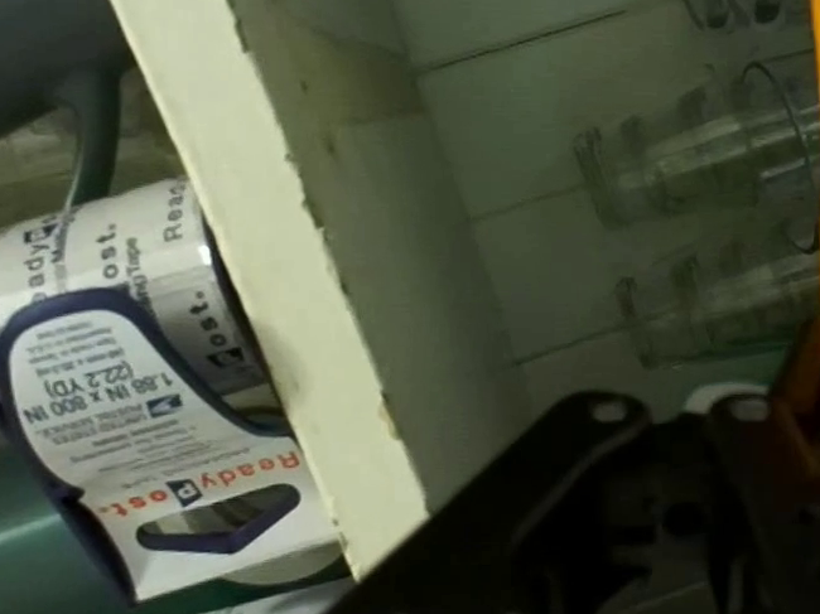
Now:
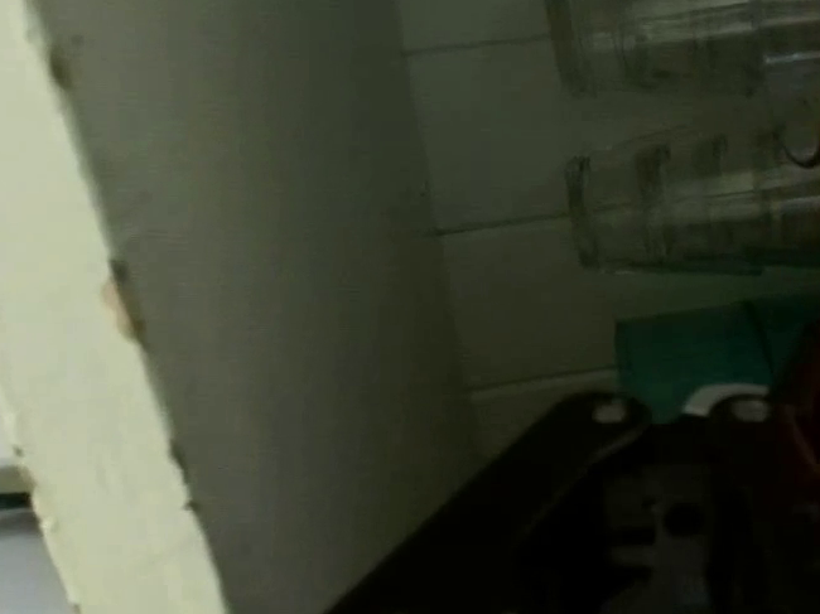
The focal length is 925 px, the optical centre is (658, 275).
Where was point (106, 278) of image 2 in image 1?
[380, 402]
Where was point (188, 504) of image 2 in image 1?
hidden
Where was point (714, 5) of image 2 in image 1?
[712, 138]
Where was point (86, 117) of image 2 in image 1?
[358, 310]
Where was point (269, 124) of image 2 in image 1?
[418, 296]
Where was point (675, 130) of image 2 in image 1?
[699, 241]
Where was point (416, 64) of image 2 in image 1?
[480, 228]
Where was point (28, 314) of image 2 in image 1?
[337, 433]
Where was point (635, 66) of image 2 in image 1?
[657, 197]
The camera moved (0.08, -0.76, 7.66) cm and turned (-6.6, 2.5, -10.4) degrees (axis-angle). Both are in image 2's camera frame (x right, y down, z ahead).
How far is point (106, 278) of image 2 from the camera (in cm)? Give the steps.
Match in image 1: (380, 402)
Lens distortion: small
Corrected for the turn = (380, 402) rotated by (6.6, -2.5, 10.4) degrees = (328, 240)
Shift in x = 328 - 106 = 222 px
Pixels from centre = 328 - 658 = -330 px
Depth = (focal length * move right - pixels from centre * move ahead) / shift = (925 * 0.08 - (-330) * 7.66) / 222 = (74 - (-2527.8)) / 222 = 2601.8 / 222 = 11.7 cm
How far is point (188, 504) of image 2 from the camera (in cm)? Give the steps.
Match in image 1: hidden, so can't triangulate
Depth by eye ~ 13.0 cm
